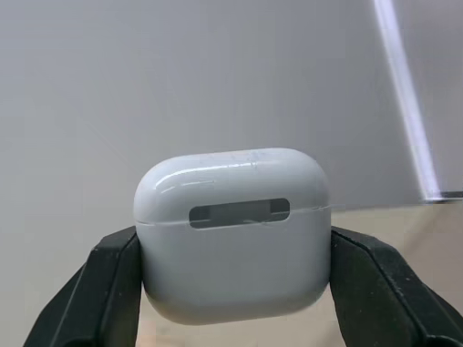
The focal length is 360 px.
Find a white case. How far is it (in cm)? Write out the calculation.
Position in the image: (232, 233)
Edge pixels: (141, 245), (330, 225)
Size in the image = √((330 - 141)² + (245 - 225)²) = 190 px
Real size ≈ 4.7 cm
Distance from the camera = focal length · real size / size in the image = 360 · 4.7 / 190 = 8.9 cm
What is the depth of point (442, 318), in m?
0.061
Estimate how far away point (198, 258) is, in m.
0.087
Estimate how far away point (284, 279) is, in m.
0.089
